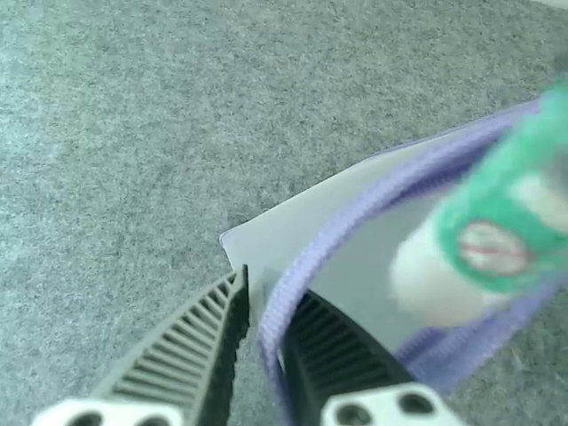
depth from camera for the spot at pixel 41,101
248mm

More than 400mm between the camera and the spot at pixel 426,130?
No

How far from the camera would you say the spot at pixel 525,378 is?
243mm

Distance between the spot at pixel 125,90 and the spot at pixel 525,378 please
306mm

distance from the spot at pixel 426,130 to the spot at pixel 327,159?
82mm

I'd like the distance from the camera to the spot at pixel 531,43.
338mm

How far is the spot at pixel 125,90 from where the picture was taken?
261mm

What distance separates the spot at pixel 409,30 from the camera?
316mm

